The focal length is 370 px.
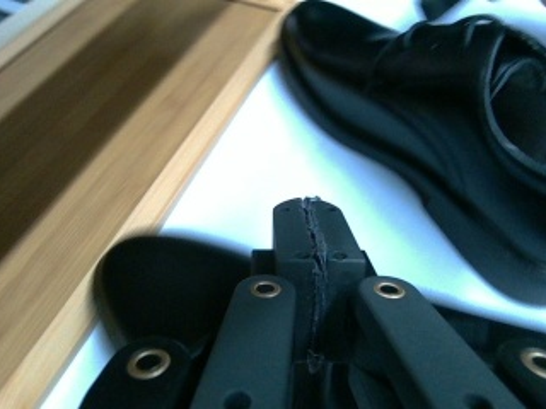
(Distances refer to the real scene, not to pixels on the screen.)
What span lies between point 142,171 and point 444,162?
19.8 centimetres

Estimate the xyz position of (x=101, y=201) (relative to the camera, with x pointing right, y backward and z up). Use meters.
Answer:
(-0.117, -0.252, 0.002)

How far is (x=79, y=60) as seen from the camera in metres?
0.33

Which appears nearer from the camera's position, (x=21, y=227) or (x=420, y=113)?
(x=420, y=113)

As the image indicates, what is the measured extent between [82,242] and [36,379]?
0.08 meters

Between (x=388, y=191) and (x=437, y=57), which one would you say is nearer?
(x=437, y=57)

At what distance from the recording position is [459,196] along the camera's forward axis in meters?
0.21

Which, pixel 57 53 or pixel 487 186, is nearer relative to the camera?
pixel 487 186

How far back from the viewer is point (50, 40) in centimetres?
34.0

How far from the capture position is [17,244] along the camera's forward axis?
235 mm

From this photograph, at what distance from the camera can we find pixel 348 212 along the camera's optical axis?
0.25 m

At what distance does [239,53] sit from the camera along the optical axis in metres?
0.33

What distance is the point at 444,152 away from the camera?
20.6 cm

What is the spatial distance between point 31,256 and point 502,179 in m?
0.28

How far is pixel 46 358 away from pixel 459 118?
0.829 ft

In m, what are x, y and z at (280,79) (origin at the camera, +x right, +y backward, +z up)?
(0.007, -0.318, 0.108)

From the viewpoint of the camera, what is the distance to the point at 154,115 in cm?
29.3
